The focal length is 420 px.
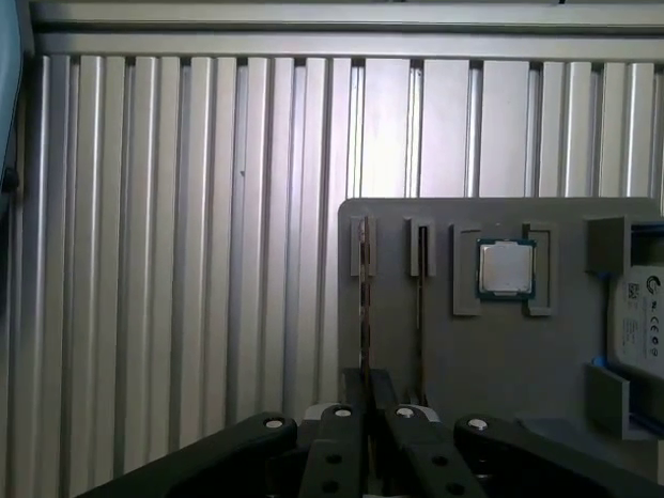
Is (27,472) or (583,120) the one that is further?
(27,472)

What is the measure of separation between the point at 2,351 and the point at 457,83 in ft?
1.197

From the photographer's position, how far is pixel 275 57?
0.942 feet

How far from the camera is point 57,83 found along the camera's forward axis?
0.294 m

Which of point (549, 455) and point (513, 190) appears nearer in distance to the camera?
point (549, 455)

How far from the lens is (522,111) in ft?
0.902

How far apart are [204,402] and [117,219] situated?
140 mm

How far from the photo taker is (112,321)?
291 millimetres

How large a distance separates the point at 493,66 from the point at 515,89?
0.021 m

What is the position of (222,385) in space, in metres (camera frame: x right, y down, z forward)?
(-0.074, 0.093, 0.287)

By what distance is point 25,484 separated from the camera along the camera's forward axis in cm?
29.7

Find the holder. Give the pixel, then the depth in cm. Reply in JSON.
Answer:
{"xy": [494, 354], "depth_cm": 27.2}

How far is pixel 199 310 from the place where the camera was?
28.9cm

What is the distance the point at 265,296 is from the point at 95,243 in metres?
0.125

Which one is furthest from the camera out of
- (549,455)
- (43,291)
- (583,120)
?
(43,291)

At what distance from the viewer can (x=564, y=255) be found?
26.8 cm

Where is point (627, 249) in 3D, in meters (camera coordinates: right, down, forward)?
(0.163, 0.000, 0.231)

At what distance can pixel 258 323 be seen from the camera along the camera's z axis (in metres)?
0.286
